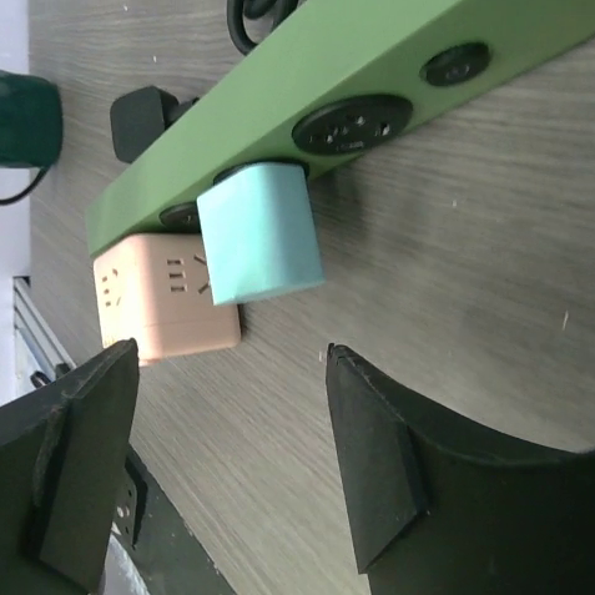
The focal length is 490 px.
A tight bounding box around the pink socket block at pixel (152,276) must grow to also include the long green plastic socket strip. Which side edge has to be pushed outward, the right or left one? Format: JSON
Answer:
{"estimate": "right"}
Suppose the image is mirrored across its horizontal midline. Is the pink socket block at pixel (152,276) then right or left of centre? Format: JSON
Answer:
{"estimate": "left"}
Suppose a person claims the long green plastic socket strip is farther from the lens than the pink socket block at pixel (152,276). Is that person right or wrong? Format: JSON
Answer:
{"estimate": "wrong"}
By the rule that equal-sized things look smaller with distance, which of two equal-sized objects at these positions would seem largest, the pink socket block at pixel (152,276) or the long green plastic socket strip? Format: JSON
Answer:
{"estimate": "the long green plastic socket strip"}
